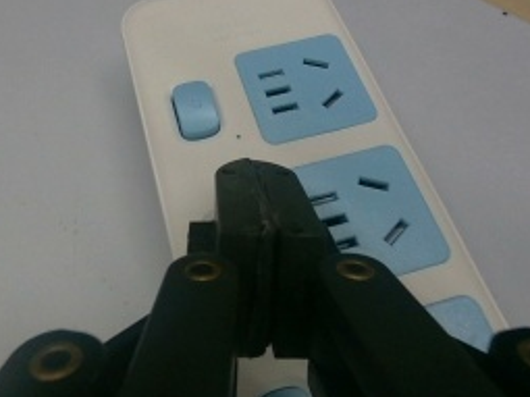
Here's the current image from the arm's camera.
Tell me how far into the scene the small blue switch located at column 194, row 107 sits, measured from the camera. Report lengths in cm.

~12.8 centimetres

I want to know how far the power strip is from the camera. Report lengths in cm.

~13.4 centimetres

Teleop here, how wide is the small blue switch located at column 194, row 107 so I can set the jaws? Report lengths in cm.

~1.2 centimetres

